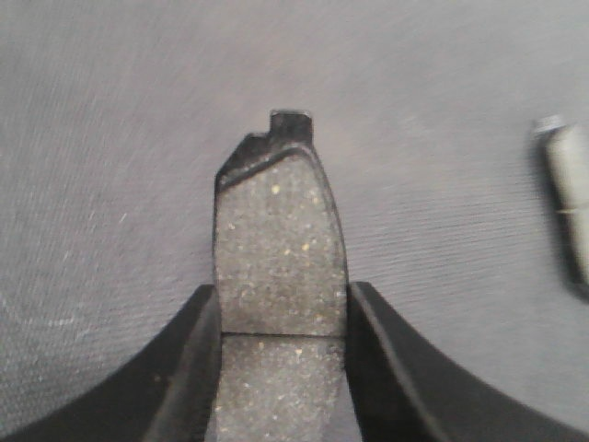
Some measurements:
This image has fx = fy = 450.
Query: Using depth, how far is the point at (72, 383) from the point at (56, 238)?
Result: About 0.053 meters.
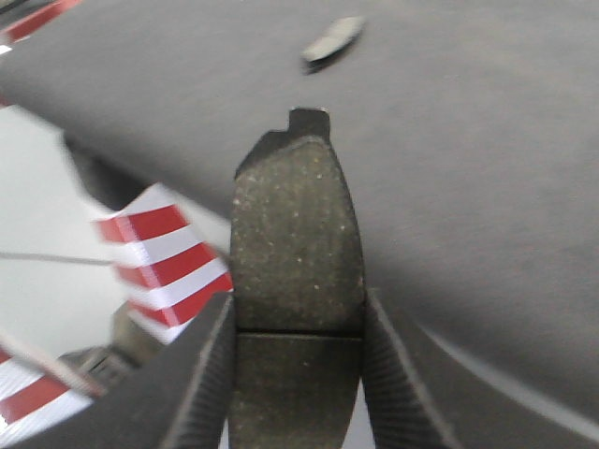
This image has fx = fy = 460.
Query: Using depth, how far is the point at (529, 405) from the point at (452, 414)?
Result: About 0.320 meters.
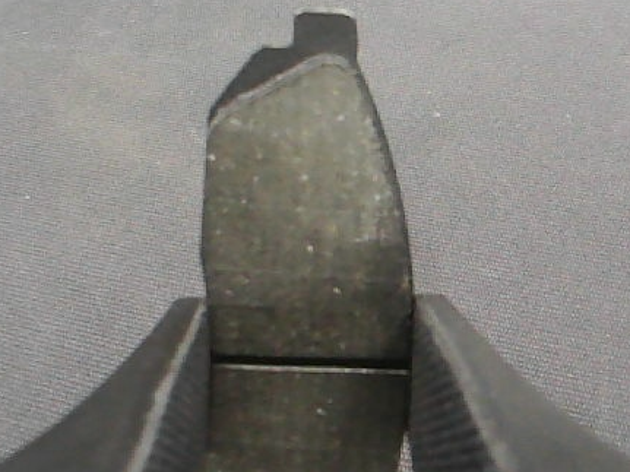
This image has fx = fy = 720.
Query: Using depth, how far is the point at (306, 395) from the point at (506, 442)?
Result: About 0.047 meters.
